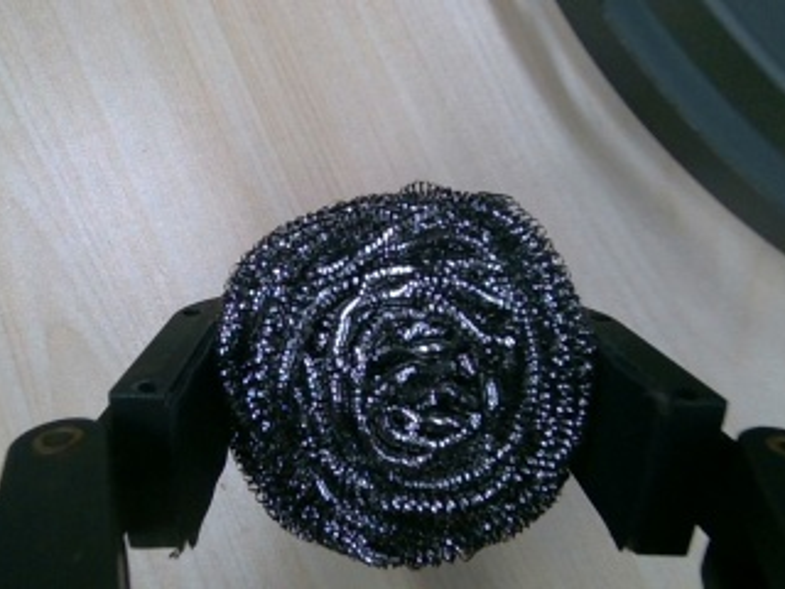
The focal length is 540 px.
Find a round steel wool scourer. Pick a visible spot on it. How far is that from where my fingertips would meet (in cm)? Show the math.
Where the fingertips would meet: at (377, 325), depth ≈ 11.2 cm
Round steel wool scourer: at (405, 337), depth ≈ 6.2 cm
Ahead = object depth - fingertip depth = 6.2 - 11.2 = -5.0 cm
Right of the fingertips ≈ -0.1 cm
Down from the fingertips ≈ -0.1 cm
Straight-line distance = sqrt(ahead^2 + right^2 + down^2) = sqrt((-5.0)^2 + (-0.1)^2 + (-0.1)^2) = 5.0 cm
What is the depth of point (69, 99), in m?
0.152
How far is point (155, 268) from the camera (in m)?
0.149
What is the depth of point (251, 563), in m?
0.146
